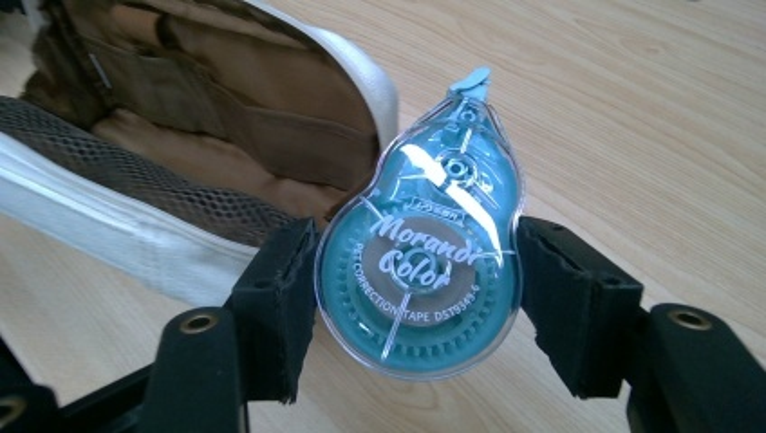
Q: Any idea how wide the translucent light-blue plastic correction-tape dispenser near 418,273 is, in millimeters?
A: 40 mm
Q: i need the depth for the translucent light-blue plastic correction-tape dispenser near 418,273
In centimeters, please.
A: 7.8 cm
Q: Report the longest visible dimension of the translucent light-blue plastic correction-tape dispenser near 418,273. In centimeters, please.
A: 5.8 cm
